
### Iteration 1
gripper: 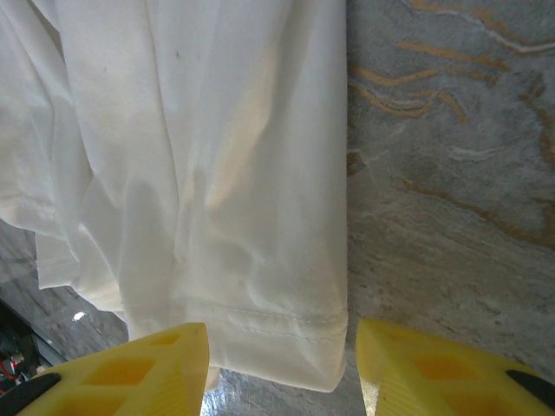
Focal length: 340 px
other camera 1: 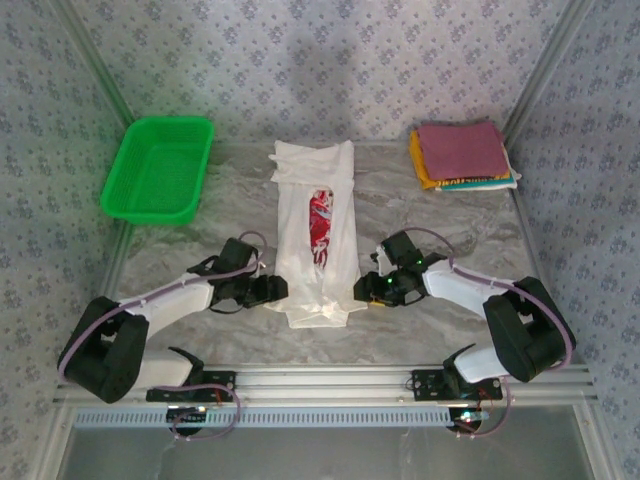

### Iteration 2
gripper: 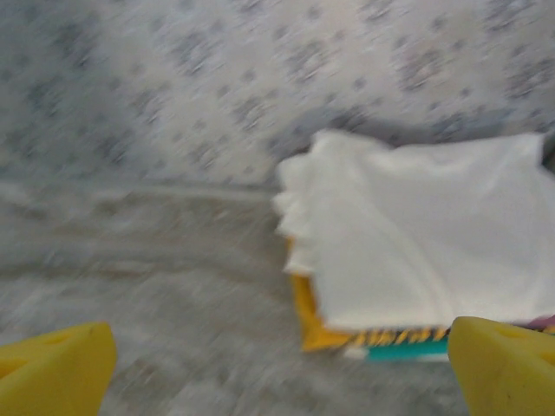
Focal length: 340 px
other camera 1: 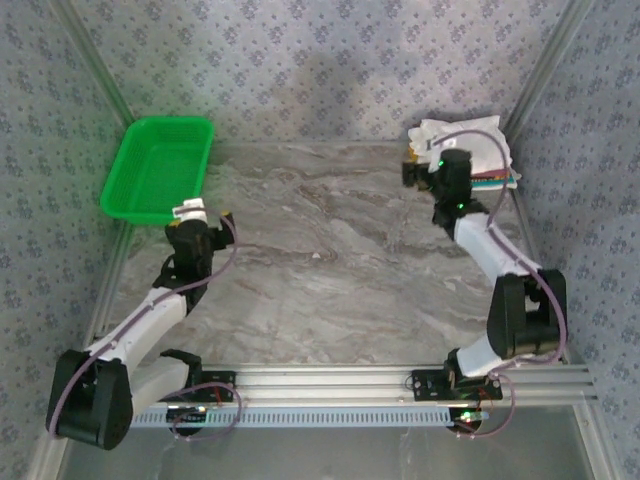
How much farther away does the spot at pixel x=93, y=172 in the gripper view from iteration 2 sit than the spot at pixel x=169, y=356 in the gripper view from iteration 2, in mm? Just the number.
152
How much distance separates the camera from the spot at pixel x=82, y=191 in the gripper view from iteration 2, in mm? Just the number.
424
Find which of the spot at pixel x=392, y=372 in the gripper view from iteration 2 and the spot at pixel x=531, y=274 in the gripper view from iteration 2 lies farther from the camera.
spot at pixel x=392, y=372 in the gripper view from iteration 2
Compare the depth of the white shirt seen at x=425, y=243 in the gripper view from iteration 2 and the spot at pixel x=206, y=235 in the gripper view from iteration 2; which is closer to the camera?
white shirt seen at x=425, y=243 in the gripper view from iteration 2
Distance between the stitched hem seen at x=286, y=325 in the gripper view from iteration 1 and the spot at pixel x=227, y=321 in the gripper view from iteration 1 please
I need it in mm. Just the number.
25
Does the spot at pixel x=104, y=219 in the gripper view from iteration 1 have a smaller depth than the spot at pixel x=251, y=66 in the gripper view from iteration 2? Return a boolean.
true
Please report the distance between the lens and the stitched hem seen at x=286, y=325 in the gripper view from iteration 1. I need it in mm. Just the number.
102
